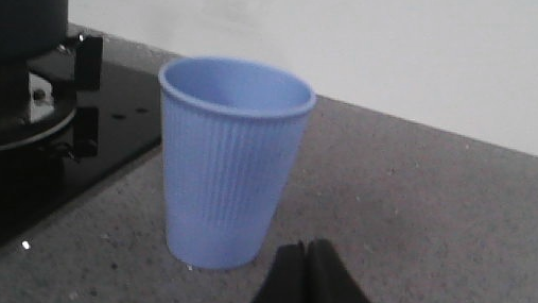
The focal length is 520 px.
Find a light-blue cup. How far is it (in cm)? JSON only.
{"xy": [235, 113], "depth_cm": 23.2}
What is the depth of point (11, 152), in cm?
35.3
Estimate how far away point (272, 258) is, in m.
0.31
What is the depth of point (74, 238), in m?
0.29
